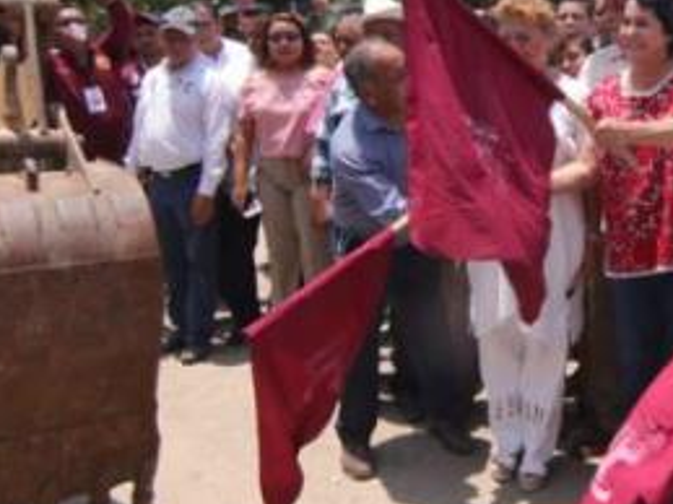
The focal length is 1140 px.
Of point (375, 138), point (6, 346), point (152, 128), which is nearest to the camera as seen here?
point (6, 346)

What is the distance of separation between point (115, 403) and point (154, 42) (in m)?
4.73

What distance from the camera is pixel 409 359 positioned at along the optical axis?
5565 mm

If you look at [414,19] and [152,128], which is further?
[152,128]

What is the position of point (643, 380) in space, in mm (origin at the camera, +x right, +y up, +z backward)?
(1186, -508, -4375)

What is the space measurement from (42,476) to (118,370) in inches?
14.9

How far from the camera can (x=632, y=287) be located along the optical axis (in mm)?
4247

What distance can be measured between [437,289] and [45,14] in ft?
6.65

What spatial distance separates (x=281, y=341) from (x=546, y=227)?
944 mm

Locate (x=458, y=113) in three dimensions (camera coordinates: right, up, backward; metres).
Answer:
(0.39, 0.45, -3.70)

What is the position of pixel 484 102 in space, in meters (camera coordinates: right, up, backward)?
(0.48, 0.49, -3.73)

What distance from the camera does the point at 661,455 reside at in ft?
10.7

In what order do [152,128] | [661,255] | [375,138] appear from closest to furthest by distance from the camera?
1. [661,255]
2. [375,138]
3. [152,128]

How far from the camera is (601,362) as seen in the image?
5.03 meters

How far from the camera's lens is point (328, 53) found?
725 centimetres

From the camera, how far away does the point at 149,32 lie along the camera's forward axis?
8096 millimetres

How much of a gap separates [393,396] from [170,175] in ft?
5.89

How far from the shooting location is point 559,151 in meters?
4.37

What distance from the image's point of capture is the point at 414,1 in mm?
3639

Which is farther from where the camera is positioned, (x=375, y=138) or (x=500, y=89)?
(x=375, y=138)

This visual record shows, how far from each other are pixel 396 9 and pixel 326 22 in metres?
6.03

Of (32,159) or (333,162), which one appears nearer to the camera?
(32,159)

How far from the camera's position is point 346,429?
4.98m
